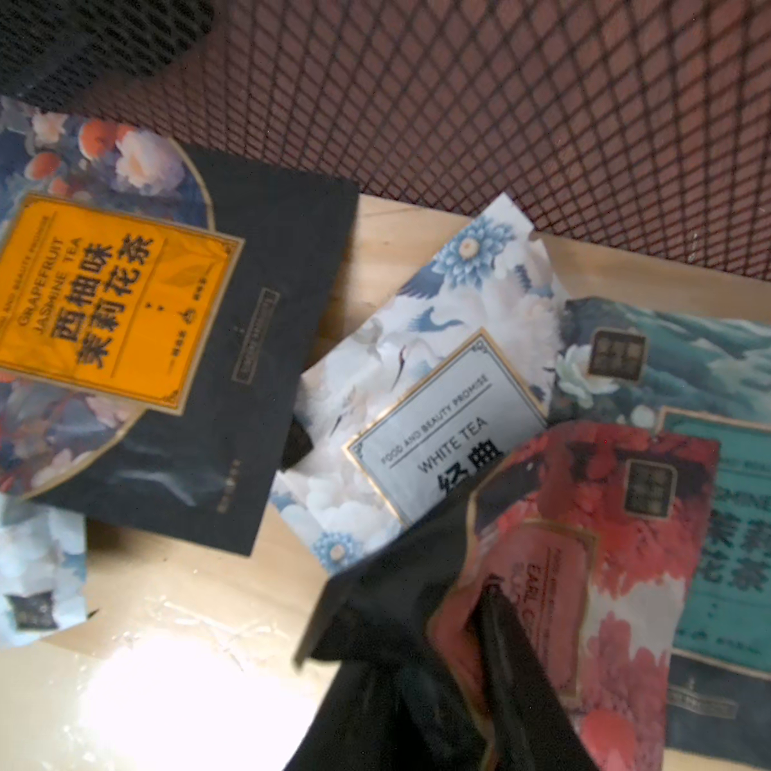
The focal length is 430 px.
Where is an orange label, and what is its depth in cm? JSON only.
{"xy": [105, 287], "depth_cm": 9.7}
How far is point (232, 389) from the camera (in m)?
0.093
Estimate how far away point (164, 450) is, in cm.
8.9
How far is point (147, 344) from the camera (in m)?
0.094
